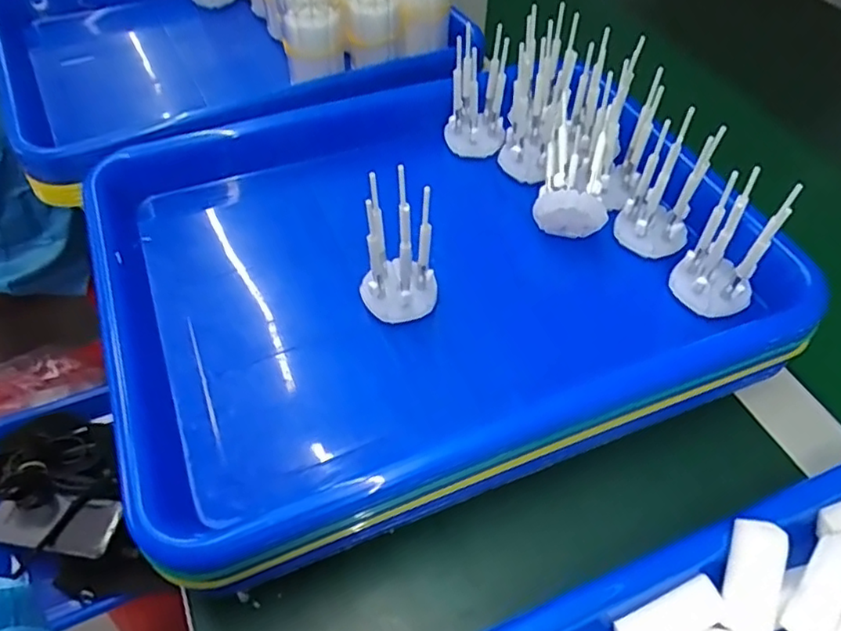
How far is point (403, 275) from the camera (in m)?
0.285
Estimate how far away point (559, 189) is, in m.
0.334
